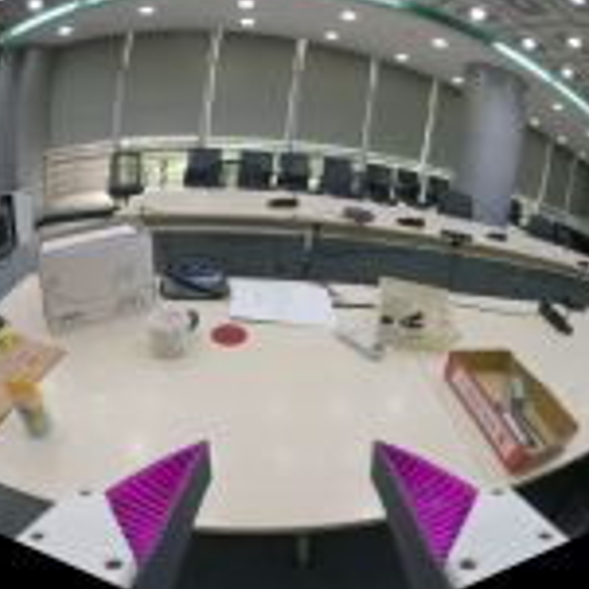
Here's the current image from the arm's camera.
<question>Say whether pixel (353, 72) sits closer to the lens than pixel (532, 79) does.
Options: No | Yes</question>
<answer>No</answer>
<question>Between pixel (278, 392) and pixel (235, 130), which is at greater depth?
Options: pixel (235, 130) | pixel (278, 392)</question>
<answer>pixel (235, 130)</answer>
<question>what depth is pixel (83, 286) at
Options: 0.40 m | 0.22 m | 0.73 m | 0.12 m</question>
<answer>0.73 m</answer>
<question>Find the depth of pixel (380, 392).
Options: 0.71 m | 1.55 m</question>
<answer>0.71 m</answer>
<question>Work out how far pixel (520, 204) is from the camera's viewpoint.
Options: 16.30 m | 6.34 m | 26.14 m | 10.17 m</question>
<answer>6.34 m</answer>
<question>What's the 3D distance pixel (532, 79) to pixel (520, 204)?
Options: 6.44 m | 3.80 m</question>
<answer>3.80 m</answer>
